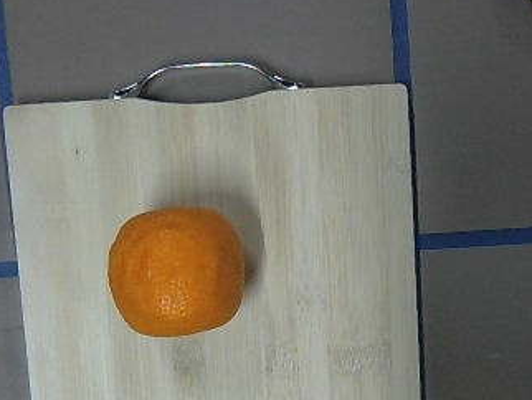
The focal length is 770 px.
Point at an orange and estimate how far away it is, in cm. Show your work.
Location: (177, 258)
Endpoints: (109, 271), (243, 271)
Apparent size = 243 - 109 = 134 px
True size ~ 7.0 cm
Depth = focal length * true size / apparent size = 770 * 7.0 / 134 = 40.2 cm
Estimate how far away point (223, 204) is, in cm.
45.4
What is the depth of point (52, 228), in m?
0.459
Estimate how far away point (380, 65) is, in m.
0.455
